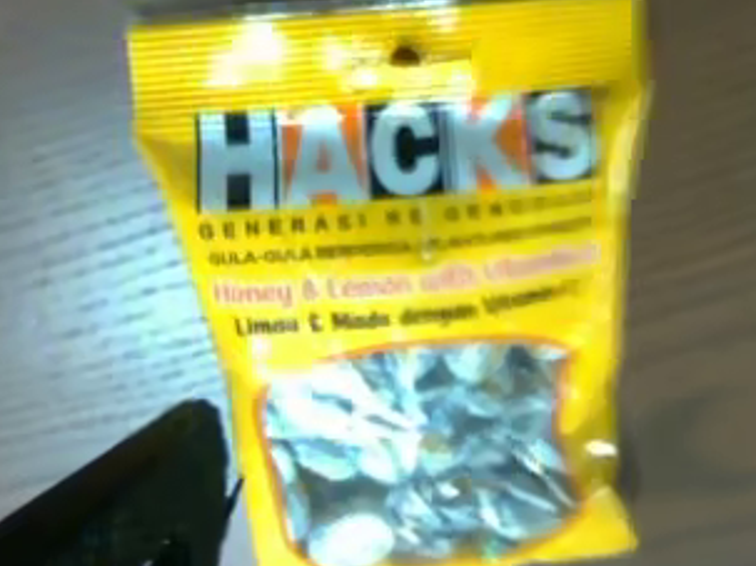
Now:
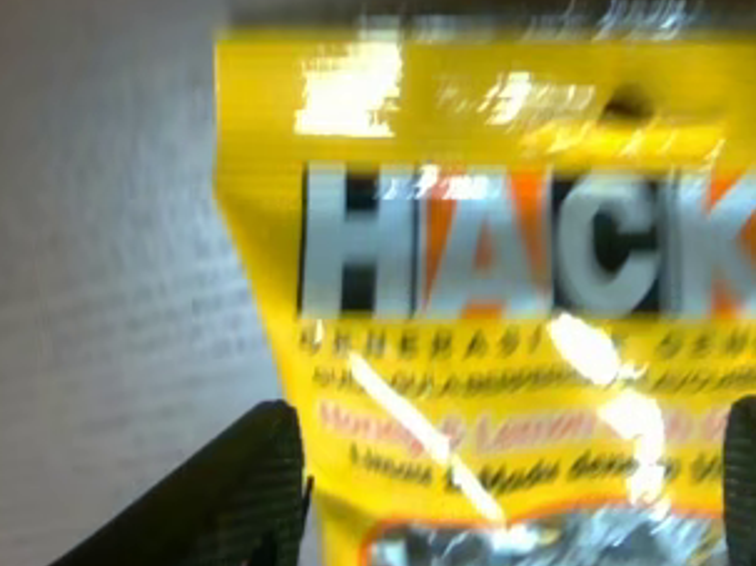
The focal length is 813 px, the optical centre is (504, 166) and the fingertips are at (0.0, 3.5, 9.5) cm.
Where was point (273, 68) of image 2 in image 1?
[166, 47]
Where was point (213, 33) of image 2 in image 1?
[125, 28]
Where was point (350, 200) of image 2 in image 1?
[229, 131]
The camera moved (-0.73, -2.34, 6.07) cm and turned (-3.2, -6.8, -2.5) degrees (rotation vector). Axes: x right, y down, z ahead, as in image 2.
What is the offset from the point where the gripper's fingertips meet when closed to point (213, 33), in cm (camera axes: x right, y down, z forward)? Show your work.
In image 1: (125, 28)
Lens distortion: small
With the camera's turn undone = (125, 28) rotated by (3.2, 6.8, 2.5) degrees = (240, -26)
Disparity in y = -26 - 33 = -59 px
Pixels from centre = -26 - 166 = -192 px
Depth = (focal length · move down - pixels from centre · move ahead) / disparity = (813 · (-2.34) - (-192) · 6.07) / (-59) = (-1902.42 - (-1165.44)) / (-59) = -736.98 / (-59) = 12.5 cm
Right of the camera = (x - centre x) · depth / focal length = (213 - 504) · 12.5 / 813 = -4.5 cm
Down from the camera = (y - centre y) · depth / focal length = (33 - 166) · 12.5 / 813 = -2.0 cm
From the fingertips = (right, down, depth) - fingertips = (-4.5, -2.0, 12.5) - (0.0, 3.5, 9.5) = (-4.5, -5.5, 3.0) cm
Between the fingers? no
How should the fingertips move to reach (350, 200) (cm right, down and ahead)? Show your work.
In image 1: (229, 131)
Lens distortion: small
With the camera's turn undone = (229, 131) rotated by (3.2, 6.8, 2.5) degrees = (335, 78)
Disparity in y = 78 - 200 = -122 px
Pixels from centre = 78 - 166 = -88 px
Depth = (focal length · move down - pixels from centre · move ahead) / disparity = (813 · (-2.34) - (-88) · 6.07) / (-122) = (-1902.42 - (-534.16)) / (-122) = -1368.26 / (-122) = 11.2 cm
Right of the camera = (x - centre x) · depth / focal length = (350 - 504) · 11.2 / 813 = -2.1 cm
Down from the camera = (y - centre y) · depth / focal length = (200 - 166) · 11.2 / 813 = 0.5 cm
From the fingertips = (right, down, depth) - fingertips = (-2.1, 0.5, 11.2) - (0.0, 3.5, 9.5) = (-2.1, -3.0, 1.7) cm
Between the fingers? no
